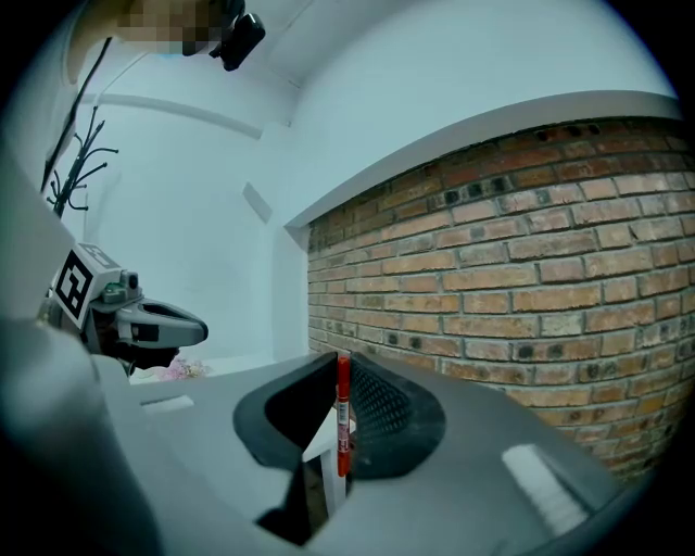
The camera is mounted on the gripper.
Operator: The spot at pixel (402,168) — depth in cm? Number only.
Robot: 42.0
Operator: The spot at pixel (249,192) — depth in cm? Number only.
Robot: 74.2
Operator: The spot at pixel (236,276) — depth in cm? Number only.
Robot: 73.0
Operator: The spot at pixel (250,351) — depth in cm? Number only.
Robot: 72.0
Operator: The spot at pixel (227,274) — depth in cm? Number only.
Robot: 70.3
Operator: The spot at pixel (405,148) — depth in cm? Number only.
Robot: 33.8
